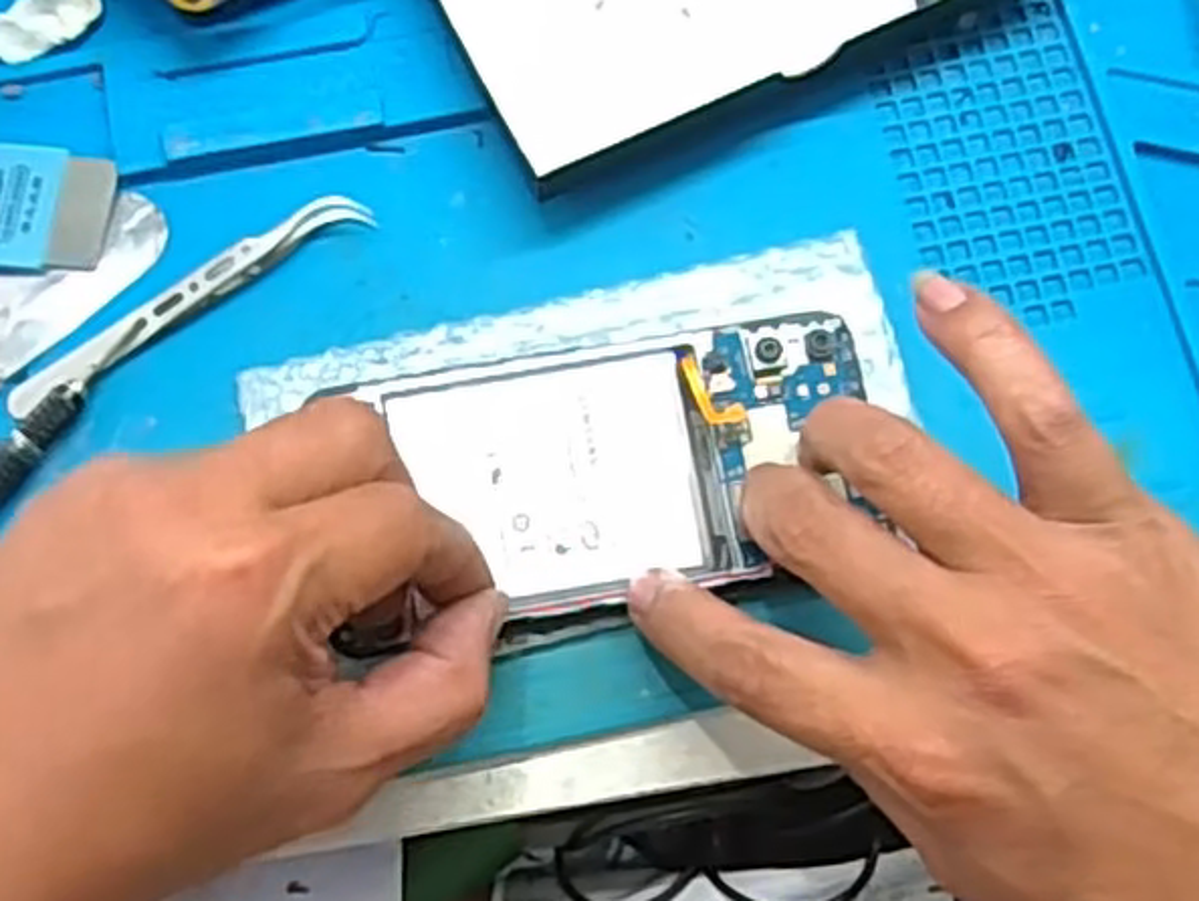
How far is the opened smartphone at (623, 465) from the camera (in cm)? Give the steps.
Edges: (319, 394), (831, 315)
Physical size across the view ≈ 14.1 cm
Apparent size = √((831 - 319)² + (394 - 315)²) = 518 px
Focal length ≈ 1250 px
Depth = focal length · physical size / apparent size = 1250 · 14.1 / 518 = 34.0 cm
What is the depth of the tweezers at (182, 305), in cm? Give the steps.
Edges: (7, 399), (361, 203)
Physical size across the view ≈ 11.6 cm
Apparent size = √((361 - 7)² + (399 - 203)²) = 405 px
Depth = focal length · physical size / apparent size = 1250 · 11.6 / 405 = 35.8 cm
